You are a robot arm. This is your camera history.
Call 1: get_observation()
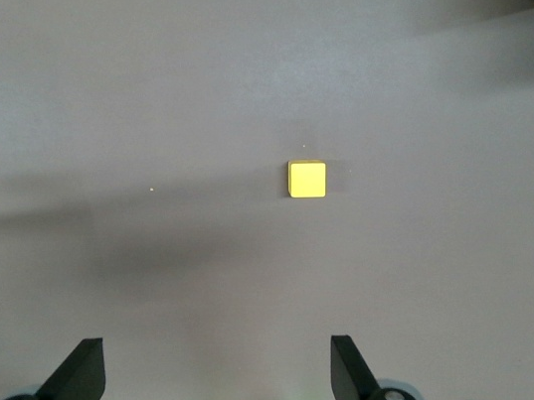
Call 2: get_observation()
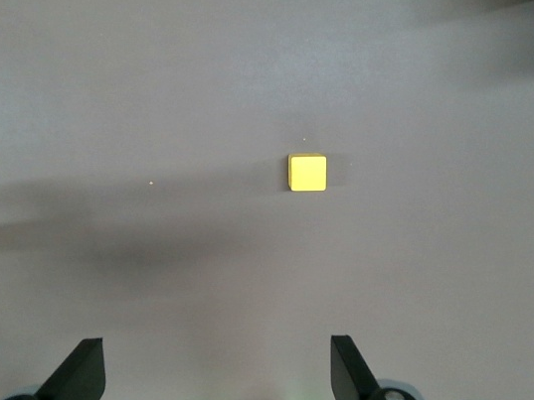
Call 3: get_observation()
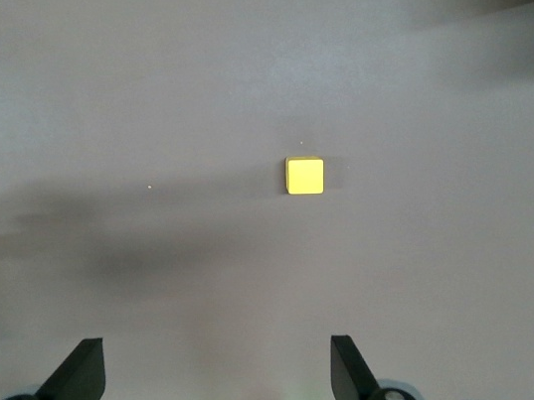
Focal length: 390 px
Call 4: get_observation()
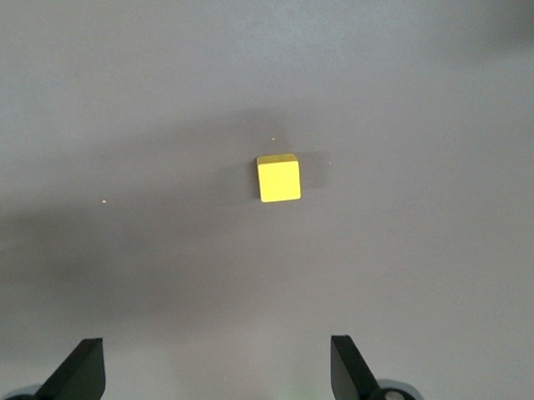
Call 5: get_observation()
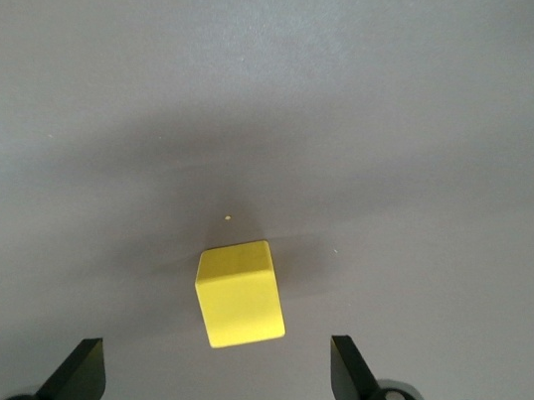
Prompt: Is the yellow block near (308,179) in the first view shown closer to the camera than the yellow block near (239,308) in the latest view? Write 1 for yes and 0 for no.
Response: 0

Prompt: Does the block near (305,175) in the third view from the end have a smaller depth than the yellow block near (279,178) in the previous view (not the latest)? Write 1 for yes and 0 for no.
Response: 0

